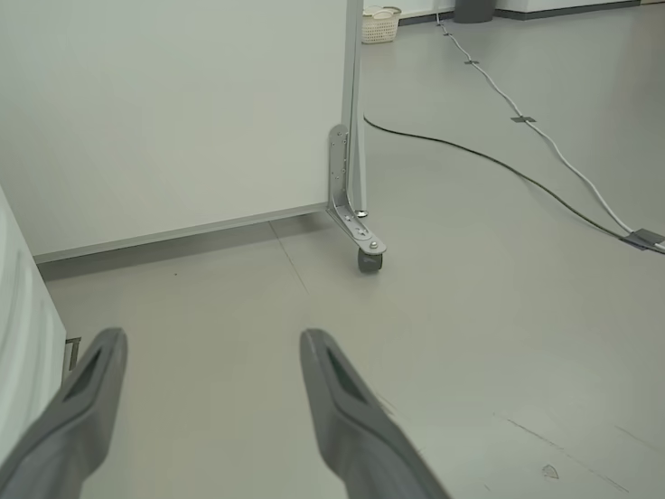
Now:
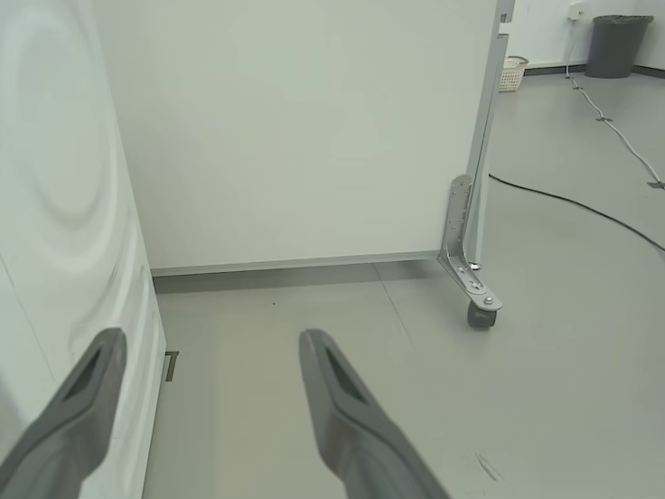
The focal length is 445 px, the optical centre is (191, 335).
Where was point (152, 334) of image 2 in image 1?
[43, 323]
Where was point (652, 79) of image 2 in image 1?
[512, 21]
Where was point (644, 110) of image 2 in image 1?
[506, 50]
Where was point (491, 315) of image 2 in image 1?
[378, 258]
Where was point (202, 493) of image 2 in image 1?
[117, 480]
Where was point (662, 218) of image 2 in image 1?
[526, 150]
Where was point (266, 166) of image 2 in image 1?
[143, 132]
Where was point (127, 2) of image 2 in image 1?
out of view
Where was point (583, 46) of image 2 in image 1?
out of view
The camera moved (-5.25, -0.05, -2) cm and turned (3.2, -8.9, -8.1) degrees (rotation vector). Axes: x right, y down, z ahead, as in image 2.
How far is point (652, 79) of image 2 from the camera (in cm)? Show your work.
Match in image 1: (512, 21)
Lens distortion: too large to triangulate
Depth by eye ≈ 216.9 cm
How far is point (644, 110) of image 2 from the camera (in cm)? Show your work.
Match in image 1: (506, 50)
Lens distortion: too large to triangulate
Depth by eye ≈ 176.5 cm
